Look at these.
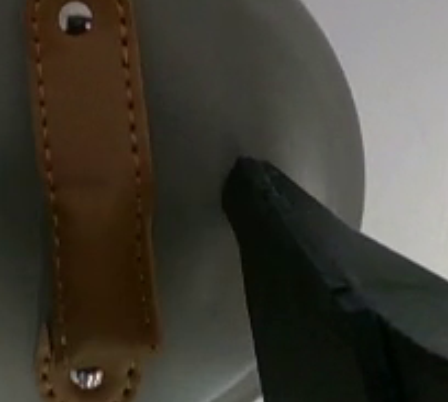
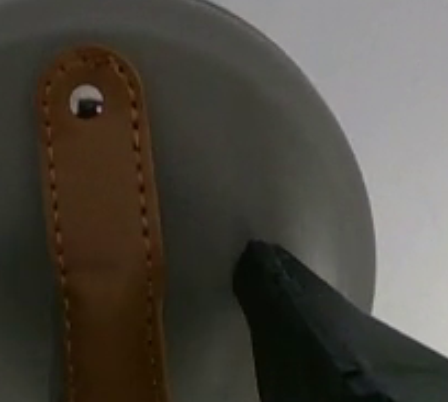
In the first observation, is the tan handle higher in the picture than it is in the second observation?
yes
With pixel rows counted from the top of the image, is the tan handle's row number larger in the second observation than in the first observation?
yes
